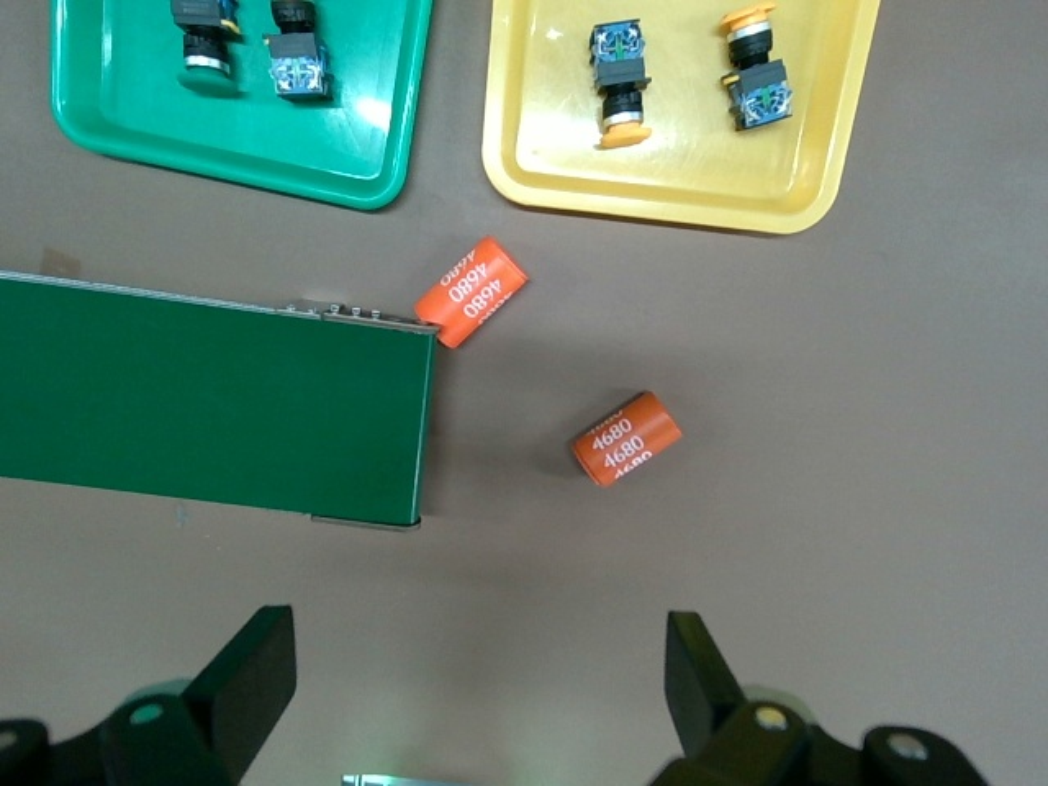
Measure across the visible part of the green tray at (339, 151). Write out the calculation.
True span ≈ 25.7 cm
Opposite edges: (53, 104), (416, 104)
Span in pixels = 416 - 53 = 363 px
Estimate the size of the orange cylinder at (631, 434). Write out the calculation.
True span ≈ 7.9 cm
Opposite edges: (585, 467), (666, 411)
Span in pixels = √((666 - 585)² + (467 - 411)²) = 98 px
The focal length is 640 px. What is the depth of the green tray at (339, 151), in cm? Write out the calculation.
Distance = focal length × true span / span in pixels = 640 × 25.7 / 363 = 45.3 cm
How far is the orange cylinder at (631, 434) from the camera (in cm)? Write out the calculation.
Distance = focal length × true span / span in pixels = 640 × 7.9 / 98 = 51.6 cm
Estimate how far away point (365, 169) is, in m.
0.484
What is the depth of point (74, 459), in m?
0.465
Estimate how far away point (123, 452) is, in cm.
46.5
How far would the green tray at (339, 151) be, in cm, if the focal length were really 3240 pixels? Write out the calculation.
Distance = focal length × true span / span in pixels = 3240 × 25.7 / 363 = 229.4 cm
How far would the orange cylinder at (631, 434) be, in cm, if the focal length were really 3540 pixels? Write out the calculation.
Distance = focal length × true span / span in pixels = 3540 × 7.9 / 98 = 285.4 cm
